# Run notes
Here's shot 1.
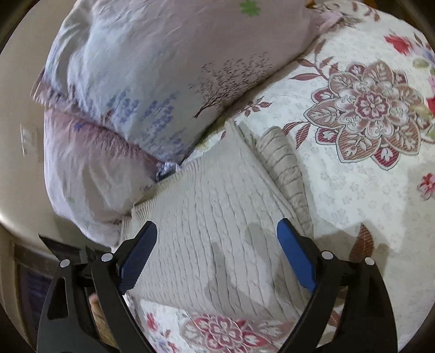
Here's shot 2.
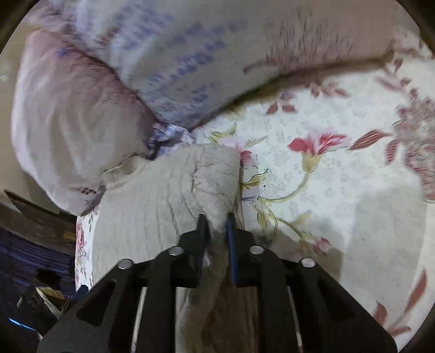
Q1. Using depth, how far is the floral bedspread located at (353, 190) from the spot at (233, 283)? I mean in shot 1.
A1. roughly 12.2 cm

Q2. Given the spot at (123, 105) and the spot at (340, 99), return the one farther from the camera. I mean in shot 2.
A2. the spot at (123, 105)

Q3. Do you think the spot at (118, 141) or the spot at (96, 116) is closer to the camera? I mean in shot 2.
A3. the spot at (96, 116)

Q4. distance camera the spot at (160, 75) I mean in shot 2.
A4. roughly 13.1 cm

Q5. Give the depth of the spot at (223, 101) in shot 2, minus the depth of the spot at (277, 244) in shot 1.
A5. 4.6 cm

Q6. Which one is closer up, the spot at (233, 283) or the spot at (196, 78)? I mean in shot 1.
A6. the spot at (233, 283)

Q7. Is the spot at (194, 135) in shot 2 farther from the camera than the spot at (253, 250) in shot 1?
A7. yes

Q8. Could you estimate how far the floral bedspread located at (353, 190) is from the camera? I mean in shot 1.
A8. roughly 9.1 cm

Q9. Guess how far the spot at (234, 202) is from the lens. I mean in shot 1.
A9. roughly 15.6 cm

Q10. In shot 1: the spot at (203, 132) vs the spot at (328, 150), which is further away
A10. the spot at (203, 132)

